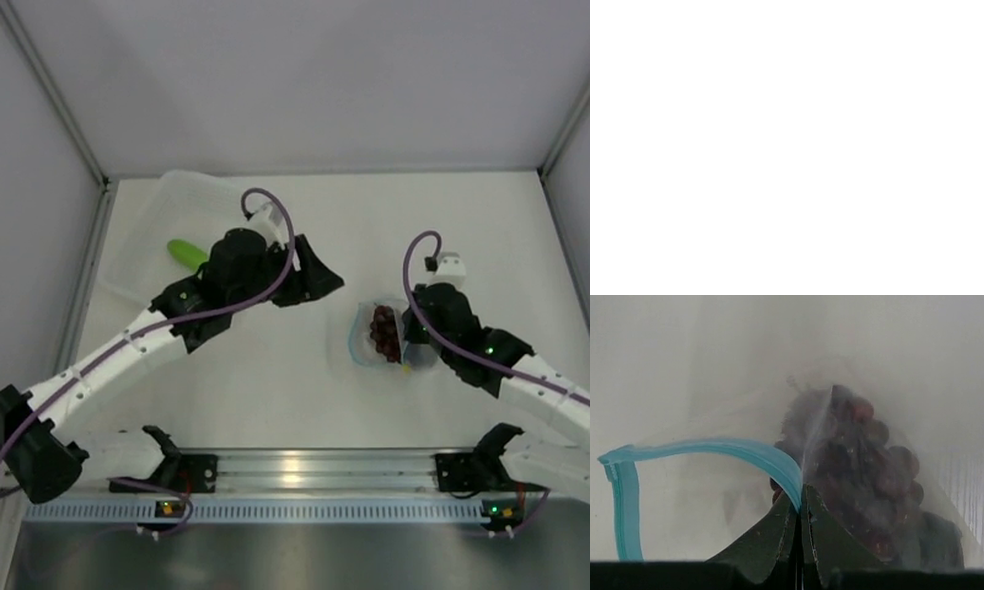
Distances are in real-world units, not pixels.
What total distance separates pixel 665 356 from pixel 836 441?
0.183 metres

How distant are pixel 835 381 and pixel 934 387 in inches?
3.03

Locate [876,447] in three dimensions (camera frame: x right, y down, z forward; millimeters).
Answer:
(65, 3, 263)

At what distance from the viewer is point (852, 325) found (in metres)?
0.301

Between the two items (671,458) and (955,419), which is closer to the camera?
(955,419)

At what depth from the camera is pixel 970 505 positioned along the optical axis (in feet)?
0.866

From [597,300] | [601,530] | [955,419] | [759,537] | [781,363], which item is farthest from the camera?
[597,300]

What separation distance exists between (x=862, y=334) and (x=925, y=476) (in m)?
0.124

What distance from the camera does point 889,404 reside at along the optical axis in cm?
28.7

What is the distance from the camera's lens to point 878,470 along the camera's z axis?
25.5cm

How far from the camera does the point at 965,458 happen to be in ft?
0.881

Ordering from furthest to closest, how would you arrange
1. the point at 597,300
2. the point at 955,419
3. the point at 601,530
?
the point at 597,300 → the point at 601,530 → the point at 955,419

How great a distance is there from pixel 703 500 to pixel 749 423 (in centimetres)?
7.5

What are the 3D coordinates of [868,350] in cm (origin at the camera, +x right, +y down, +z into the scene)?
(6.6, -7.4, 29.6)

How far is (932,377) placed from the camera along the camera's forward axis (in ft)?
0.922

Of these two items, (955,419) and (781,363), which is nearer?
(955,419)

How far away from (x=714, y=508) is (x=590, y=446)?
135 mm

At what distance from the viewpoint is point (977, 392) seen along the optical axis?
272 mm

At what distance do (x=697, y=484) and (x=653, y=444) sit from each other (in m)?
0.055

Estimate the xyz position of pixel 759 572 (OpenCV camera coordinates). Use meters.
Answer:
(-0.005, 0.024, 0.069)

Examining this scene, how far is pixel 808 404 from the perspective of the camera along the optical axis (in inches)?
11.81

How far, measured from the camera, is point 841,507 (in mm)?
241

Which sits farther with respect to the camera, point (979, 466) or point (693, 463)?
point (693, 463)
